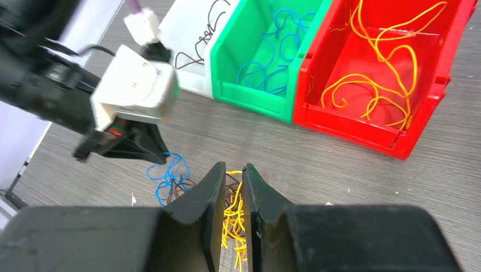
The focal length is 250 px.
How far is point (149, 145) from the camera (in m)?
0.271
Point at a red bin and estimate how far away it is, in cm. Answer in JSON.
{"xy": [363, 130], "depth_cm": 24.2}
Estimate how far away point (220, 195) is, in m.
0.110
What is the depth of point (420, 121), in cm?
20.8
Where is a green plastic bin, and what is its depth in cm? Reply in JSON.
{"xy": [239, 48], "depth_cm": 34.2}
